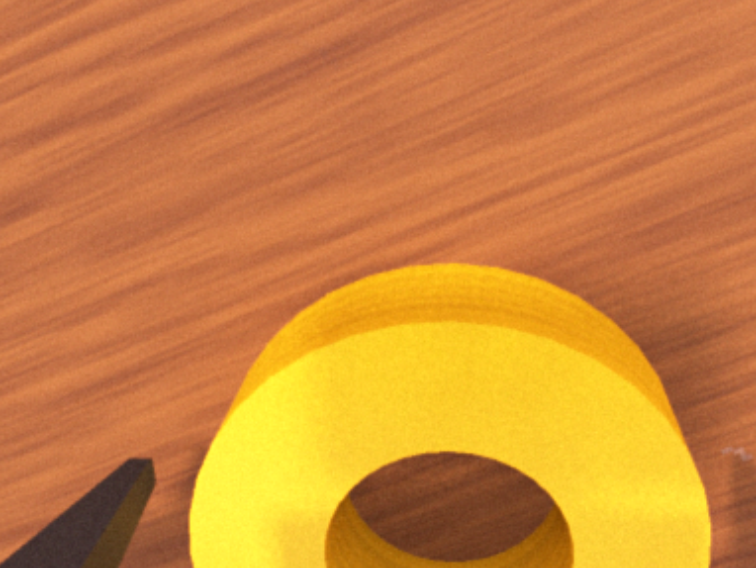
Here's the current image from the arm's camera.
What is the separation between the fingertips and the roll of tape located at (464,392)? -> 1.1 centimetres
